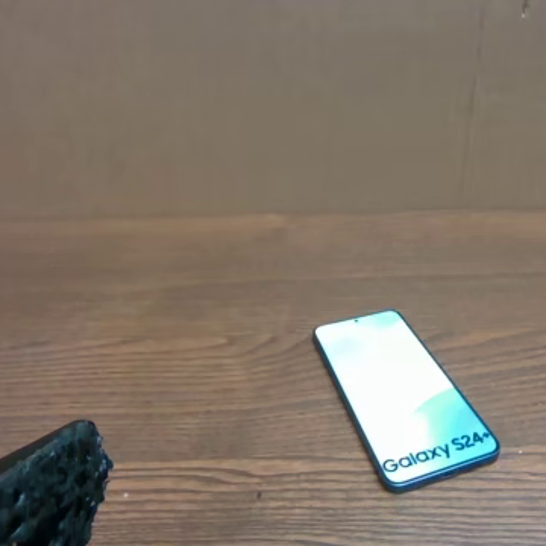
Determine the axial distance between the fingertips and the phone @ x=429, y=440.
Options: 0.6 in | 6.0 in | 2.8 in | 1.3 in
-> 6.0 in
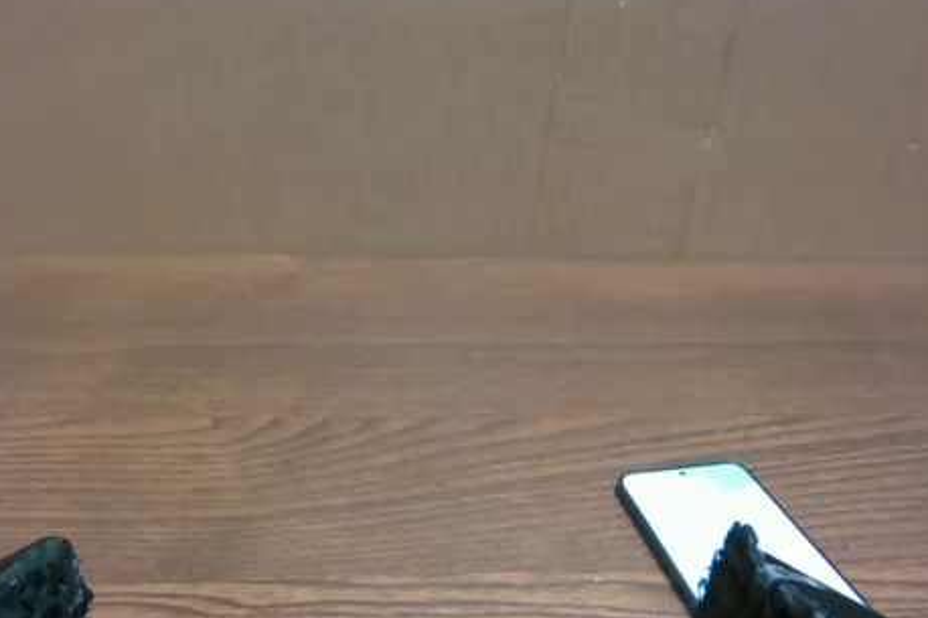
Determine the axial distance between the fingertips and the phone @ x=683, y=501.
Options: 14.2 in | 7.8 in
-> 7.8 in
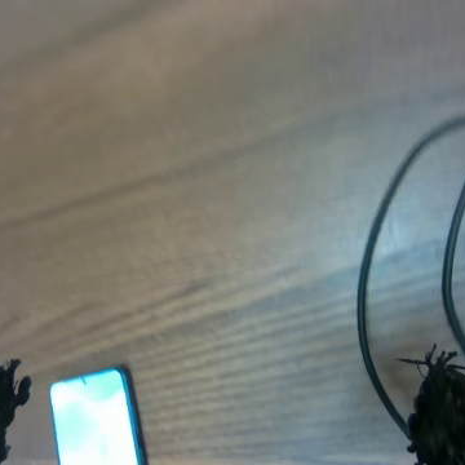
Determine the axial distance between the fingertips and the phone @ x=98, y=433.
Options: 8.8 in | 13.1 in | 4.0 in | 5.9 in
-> 5.9 in
